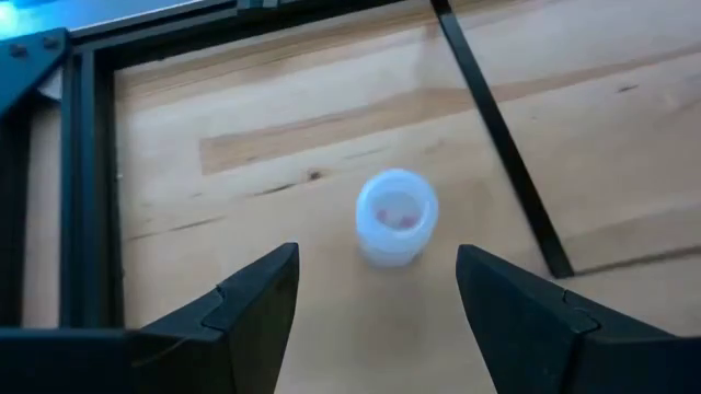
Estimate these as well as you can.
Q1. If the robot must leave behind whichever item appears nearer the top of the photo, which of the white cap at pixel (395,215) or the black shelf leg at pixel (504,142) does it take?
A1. the white cap

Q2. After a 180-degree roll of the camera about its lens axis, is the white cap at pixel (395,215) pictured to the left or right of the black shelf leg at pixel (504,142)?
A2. right

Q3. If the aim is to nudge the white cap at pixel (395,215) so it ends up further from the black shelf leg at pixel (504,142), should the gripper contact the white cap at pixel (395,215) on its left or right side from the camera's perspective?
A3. right

